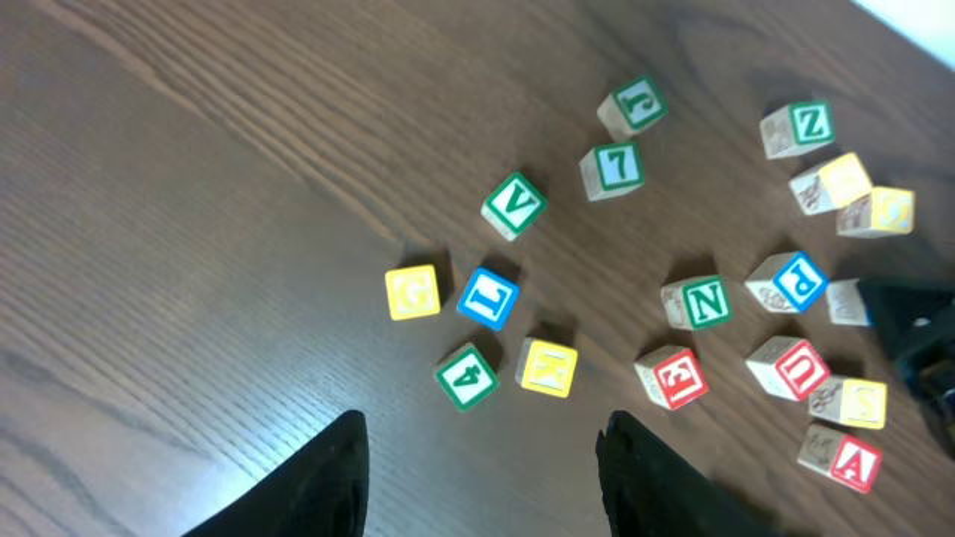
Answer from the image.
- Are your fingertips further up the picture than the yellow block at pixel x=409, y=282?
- no
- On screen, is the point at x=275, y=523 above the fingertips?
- no
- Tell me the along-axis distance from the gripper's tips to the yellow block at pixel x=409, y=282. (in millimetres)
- about 192 millimetres
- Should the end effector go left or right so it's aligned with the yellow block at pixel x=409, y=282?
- left
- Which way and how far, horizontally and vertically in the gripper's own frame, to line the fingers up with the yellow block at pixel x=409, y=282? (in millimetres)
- 43 millimetres to the left, 66 millimetres down
